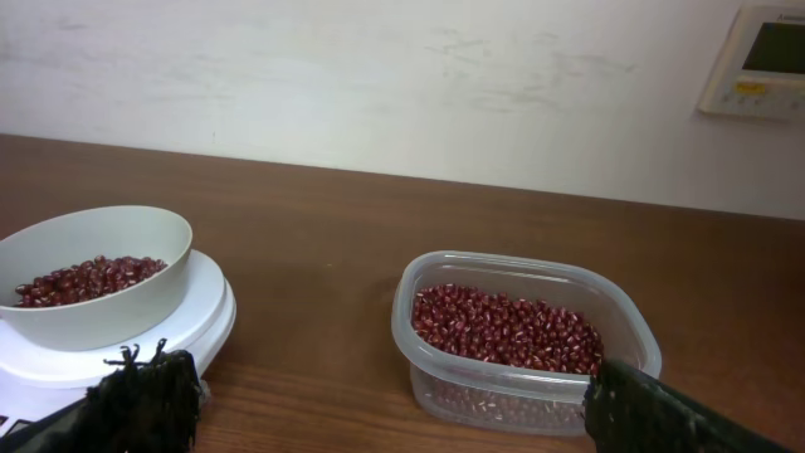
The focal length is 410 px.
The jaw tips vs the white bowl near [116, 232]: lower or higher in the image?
In the image, the jaw tips appear lower than the white bowl near [116, 232].
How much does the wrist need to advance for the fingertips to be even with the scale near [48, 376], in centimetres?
Approximately 10.8 centimetres.
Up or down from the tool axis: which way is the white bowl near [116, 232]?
Shift down.
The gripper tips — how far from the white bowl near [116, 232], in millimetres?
The gap is 314 millimetres.
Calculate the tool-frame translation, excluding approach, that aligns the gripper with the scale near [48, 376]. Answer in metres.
Move 0.209 metres to the left and 0.111 metres down.
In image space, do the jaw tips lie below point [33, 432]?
No.
